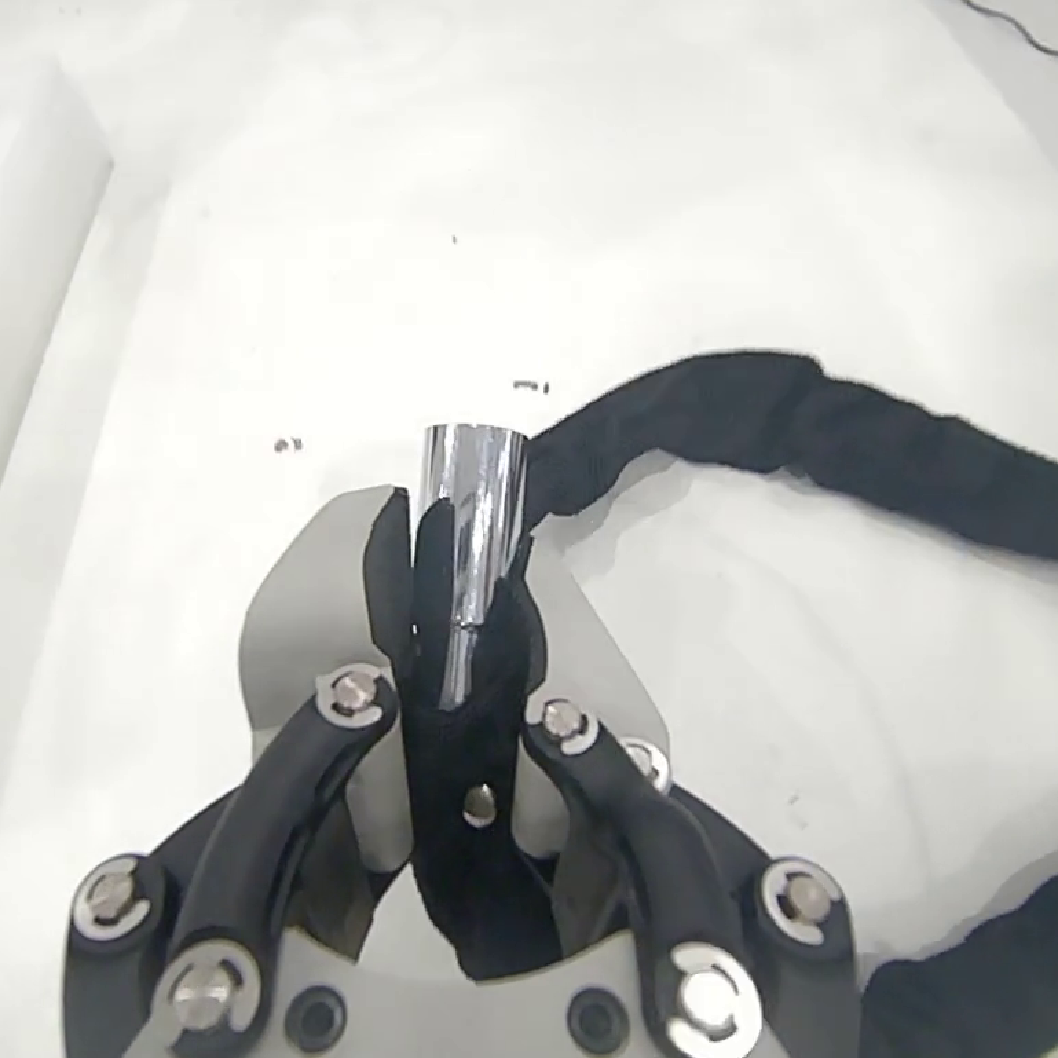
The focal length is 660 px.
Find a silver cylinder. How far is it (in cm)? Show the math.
Pixel: (471, 486)
Edge pixels: (416, 563), (506, 570)
Apparent size = √((506 - 416)² + (570 - 563)²) = 90 px
Physical size ≈ 1.6 cm
Distance from the camera = focal length × physical size / apparent size = 660 × 1.6 / 90 = 11.7 cm
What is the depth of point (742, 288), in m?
0.22
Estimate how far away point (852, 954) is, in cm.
7.0
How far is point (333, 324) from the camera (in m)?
0.23
